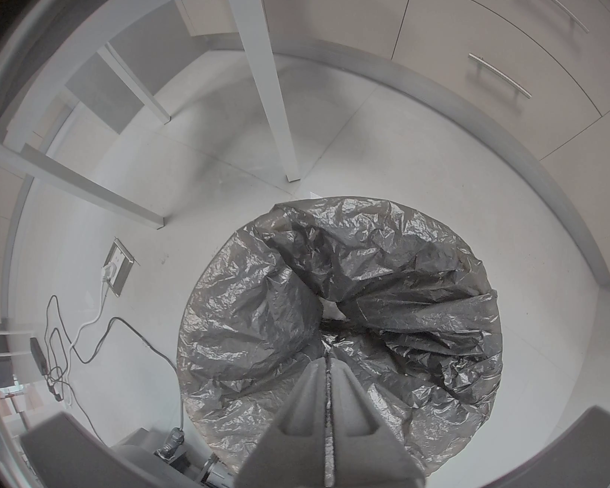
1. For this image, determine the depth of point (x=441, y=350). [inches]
Maybe 4.0 inches.
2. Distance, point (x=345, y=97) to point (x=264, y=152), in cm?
Just about 27.6 centimetres.
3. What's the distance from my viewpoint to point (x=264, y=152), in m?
0.426 metres, roughly.
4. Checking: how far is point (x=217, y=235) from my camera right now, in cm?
The depth is 38.8 centimetres.
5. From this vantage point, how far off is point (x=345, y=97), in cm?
Point (x=345, y=97) sits about 45.4 centimetres away.
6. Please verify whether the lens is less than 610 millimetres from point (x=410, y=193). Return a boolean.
true
